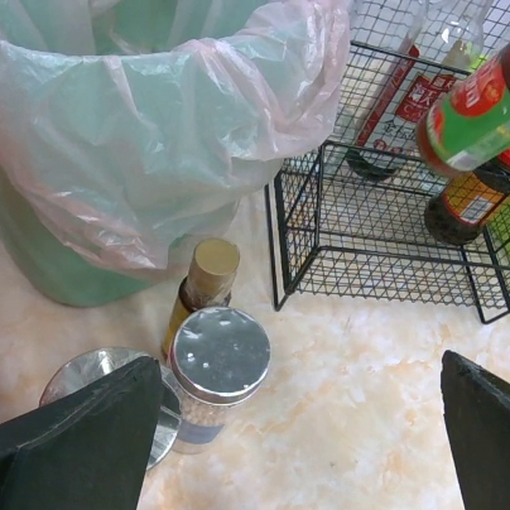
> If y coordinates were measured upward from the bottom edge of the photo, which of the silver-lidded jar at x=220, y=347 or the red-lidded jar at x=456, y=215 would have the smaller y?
The silver-lidded jar
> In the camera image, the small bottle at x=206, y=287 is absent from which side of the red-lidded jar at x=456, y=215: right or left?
Right
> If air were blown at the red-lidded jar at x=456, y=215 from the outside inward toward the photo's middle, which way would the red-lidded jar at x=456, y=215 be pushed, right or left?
Left
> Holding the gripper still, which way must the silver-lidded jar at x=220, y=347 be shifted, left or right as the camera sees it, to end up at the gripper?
Right
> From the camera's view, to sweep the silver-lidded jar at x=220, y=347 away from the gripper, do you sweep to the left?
Yes
